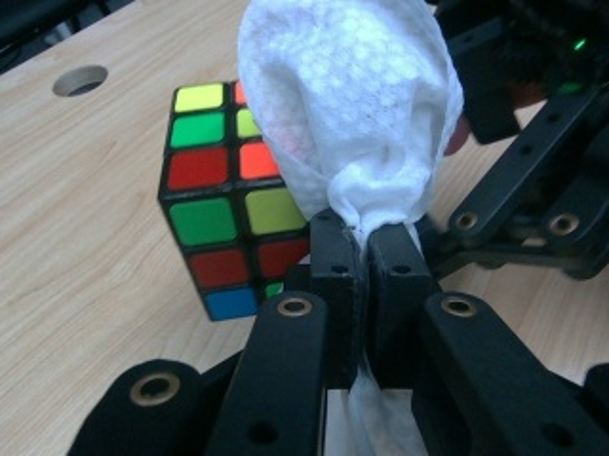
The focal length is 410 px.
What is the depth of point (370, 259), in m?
0.09
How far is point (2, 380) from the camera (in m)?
0.20
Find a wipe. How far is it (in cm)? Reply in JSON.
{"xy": [349, 76], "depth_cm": 9.1}
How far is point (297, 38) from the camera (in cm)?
9.5
